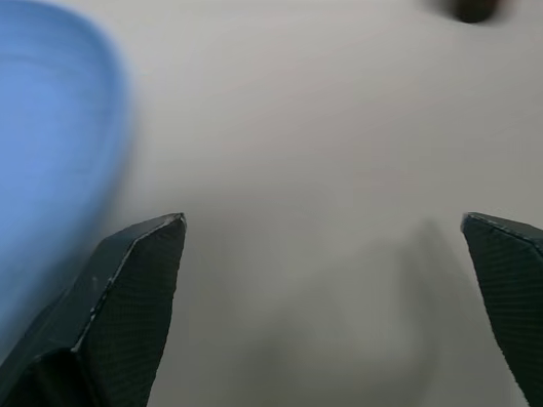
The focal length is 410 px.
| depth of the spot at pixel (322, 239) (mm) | 119 |
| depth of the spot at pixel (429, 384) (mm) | 93 |
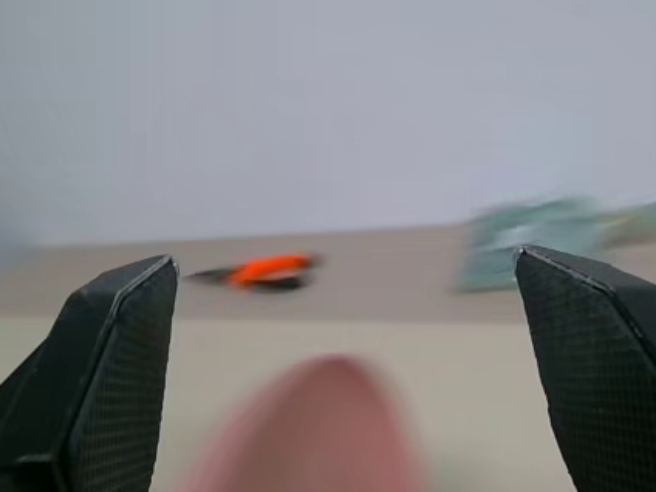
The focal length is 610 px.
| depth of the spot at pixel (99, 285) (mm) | 78 |
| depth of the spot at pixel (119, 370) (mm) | 69 |
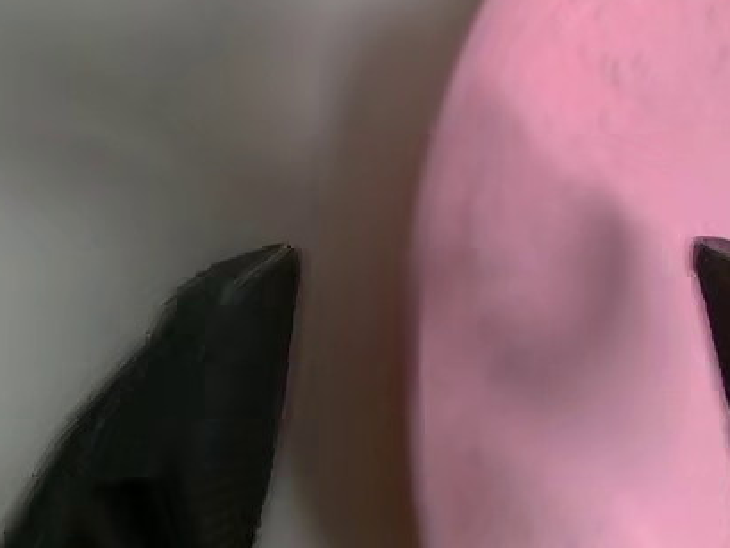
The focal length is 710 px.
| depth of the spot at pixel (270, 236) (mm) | 104 |
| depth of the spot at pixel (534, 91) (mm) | 114 |
